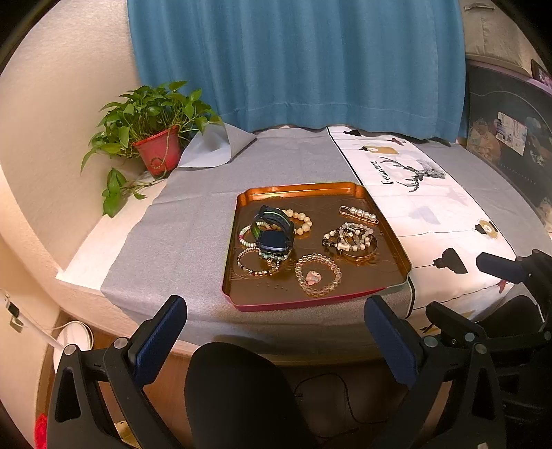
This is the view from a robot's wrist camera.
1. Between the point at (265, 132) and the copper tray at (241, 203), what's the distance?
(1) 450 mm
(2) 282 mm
1
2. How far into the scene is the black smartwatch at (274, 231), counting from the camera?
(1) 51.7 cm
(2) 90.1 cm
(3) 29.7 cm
3
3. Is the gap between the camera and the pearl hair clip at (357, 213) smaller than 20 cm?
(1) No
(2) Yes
1
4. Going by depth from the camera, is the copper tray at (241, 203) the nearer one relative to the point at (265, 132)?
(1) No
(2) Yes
2
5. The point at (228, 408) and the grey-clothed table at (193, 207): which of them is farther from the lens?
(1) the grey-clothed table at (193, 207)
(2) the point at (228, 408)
1
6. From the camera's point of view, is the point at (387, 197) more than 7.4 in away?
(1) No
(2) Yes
2
